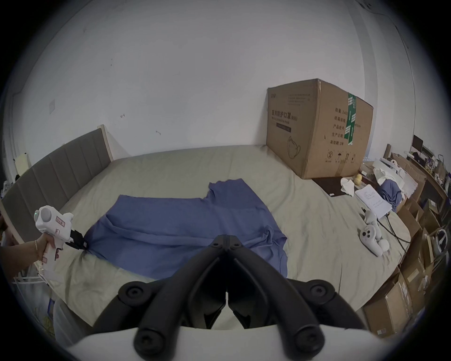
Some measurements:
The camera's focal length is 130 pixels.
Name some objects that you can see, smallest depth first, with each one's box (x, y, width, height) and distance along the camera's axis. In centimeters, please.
- dark blue cloth: [85, 179, 202, 100]; 34.0 cm
- large cardboard box: [266, 79, 107, 100]; 47.7 cm

